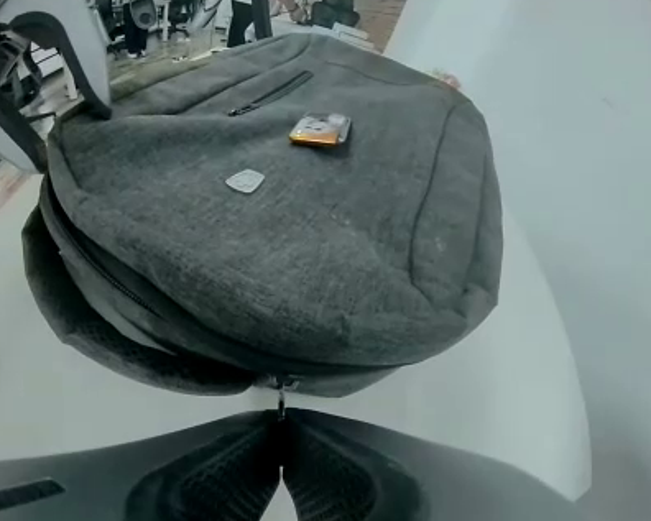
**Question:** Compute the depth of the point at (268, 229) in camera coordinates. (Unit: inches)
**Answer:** I'd estimate 5.1 inches.

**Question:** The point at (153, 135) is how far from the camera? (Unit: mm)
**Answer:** Around 133 millimeters.

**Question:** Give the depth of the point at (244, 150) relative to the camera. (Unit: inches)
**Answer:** It's 6.2 inches away.

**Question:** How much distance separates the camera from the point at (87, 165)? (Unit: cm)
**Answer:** Maybe 11.0 centimeters.

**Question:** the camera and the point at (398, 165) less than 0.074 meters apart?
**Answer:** No

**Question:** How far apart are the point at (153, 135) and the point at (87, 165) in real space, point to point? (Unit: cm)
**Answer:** Close to 4.7 centimeters.

